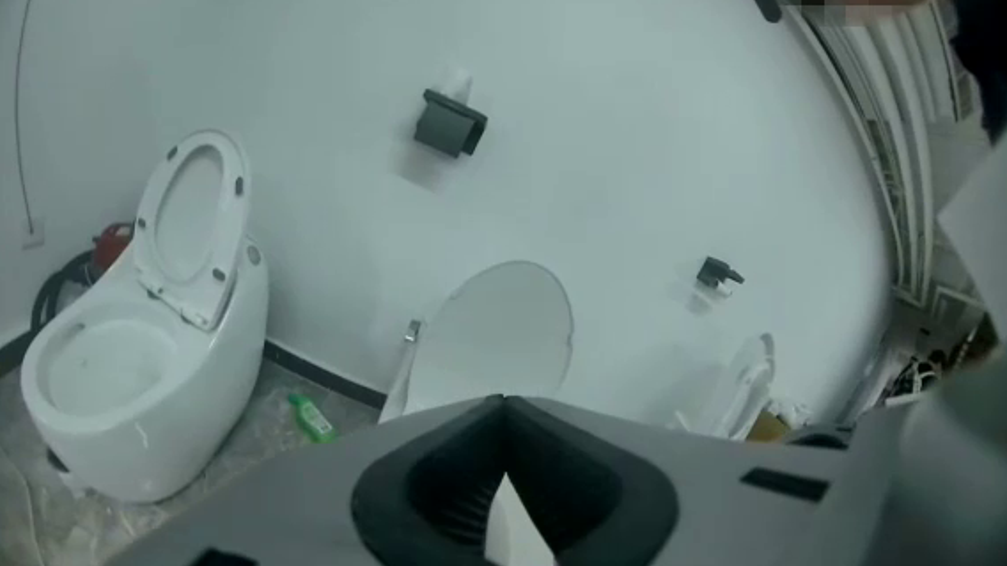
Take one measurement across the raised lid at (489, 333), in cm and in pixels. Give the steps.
Physical size ≈ 35.3 cm
Edge pixels: (420, 341), (572, 324)
Size in pixels = sqrt((572 - 420)^2 + (341 - 324)^2) = 153 px
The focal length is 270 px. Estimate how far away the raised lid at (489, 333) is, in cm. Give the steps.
Distance = focal length * physical size / size in pixels = 270 * 35.3 / 153 = 62.3 cm
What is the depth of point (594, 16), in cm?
68.9
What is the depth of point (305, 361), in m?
0.88
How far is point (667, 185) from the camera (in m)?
0.85
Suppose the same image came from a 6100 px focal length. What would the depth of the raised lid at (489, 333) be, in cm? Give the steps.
Distance = focal length * physical size / size in pixels = 6100 * 35.3 / 153 = 1407.4 cm
